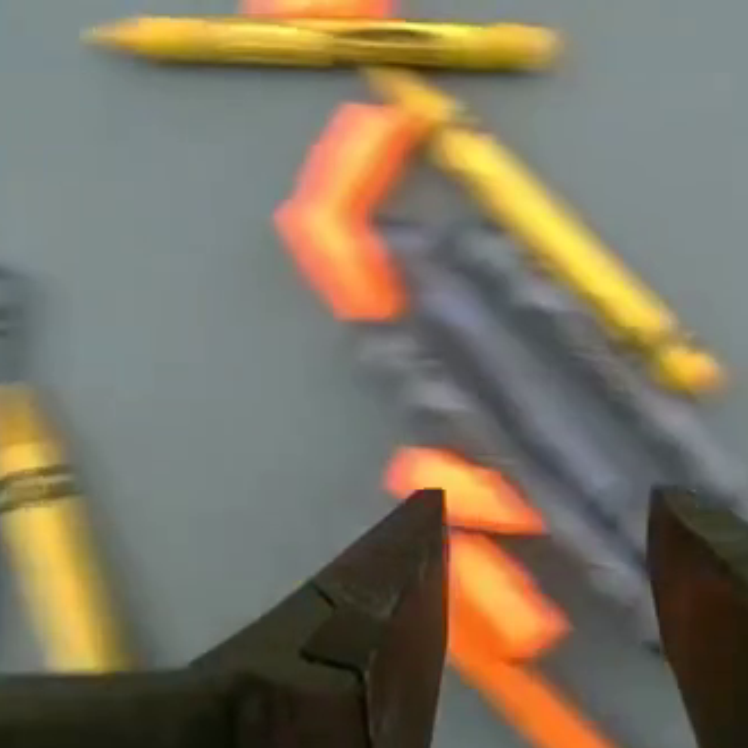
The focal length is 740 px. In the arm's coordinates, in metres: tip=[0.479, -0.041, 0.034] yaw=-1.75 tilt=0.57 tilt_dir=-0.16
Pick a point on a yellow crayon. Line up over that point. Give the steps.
Yellow crayon: pixel (37, 506)
Where the gripper would land: (535, 535)
Error right in the picture ≈ -0.092 m
Error up in the picture ≈ 0.005 m
Picture right, in the arm's axes = (cos(yaw), sin(yaw)) = (cos(-1.75), sin(-1.75)) = (-0.178, -0.984)
Picture up, in the arm's axes = (-sin(yaw), cos(yaw)) = (0.984, -0.178)
Move = error right × picture right + error up × picture up = -0.092 × (-0.178, -0.984) + 0.005 × (0.984, -0.178) = (0.021, 0.090) m
Goal = tip + move = (0.479, -0.041) + (0.021, 0.090) = (0.500, 0.049) m
Length of the move = √(0.021² + 0.090²) = 0.092 m
Lined up to begin with (within 0.02 m)? 0.092 ≥ 0.02, so no
